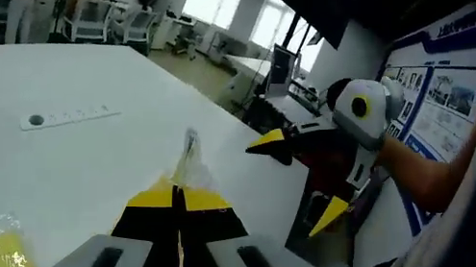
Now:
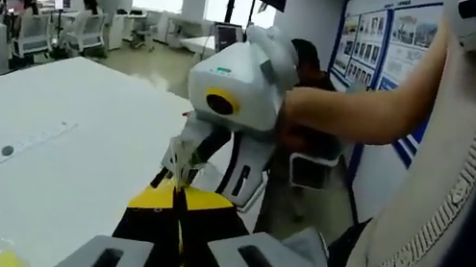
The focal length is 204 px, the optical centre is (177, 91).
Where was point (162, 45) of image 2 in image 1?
[203, 56]
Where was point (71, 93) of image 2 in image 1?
[115, 79]
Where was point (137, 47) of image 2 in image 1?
[178, 53]
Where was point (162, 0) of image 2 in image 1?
[212, 12]
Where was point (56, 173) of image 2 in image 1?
[85, 157]
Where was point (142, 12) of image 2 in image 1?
[191, 20]
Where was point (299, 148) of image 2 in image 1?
[321, 186]
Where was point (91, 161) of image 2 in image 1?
[128, 154]
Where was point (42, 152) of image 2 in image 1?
[74, 131]
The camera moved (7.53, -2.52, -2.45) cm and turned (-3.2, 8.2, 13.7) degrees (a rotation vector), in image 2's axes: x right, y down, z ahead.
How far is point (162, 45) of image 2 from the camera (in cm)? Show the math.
Match in image 1: (203, 56)
Lens distortion: small
Corrected for the turn = (203, 56) rotated by (3.2, -8.2, -13.7) degrees = (164, 43)
Disparity in x = 164 − 162 = 2 px, too small to triangulate
Depth ≈ 540.5 cm
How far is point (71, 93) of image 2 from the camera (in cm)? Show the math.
Match in image 1: (115, 79)
Lens distortion: too large to triangulate
Depth ≈ 75.9 cm
